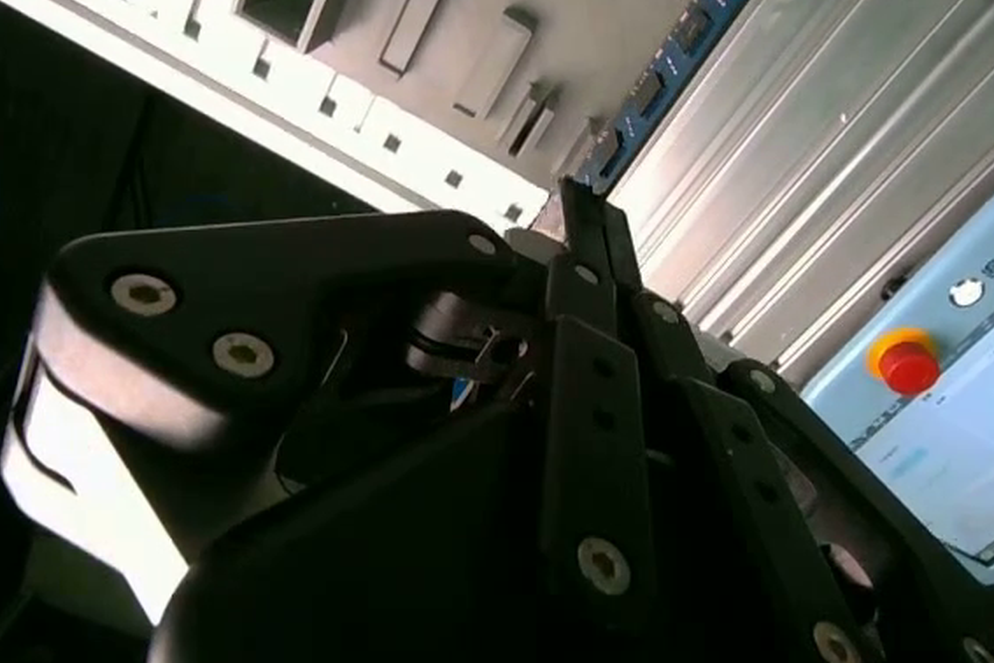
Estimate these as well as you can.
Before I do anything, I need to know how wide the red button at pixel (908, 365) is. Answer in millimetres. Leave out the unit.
27
